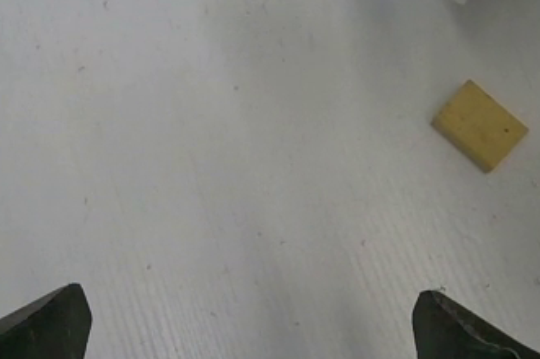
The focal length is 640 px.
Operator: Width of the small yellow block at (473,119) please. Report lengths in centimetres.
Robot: ~3.1cm
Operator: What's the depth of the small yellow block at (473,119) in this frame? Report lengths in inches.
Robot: ~10.1in
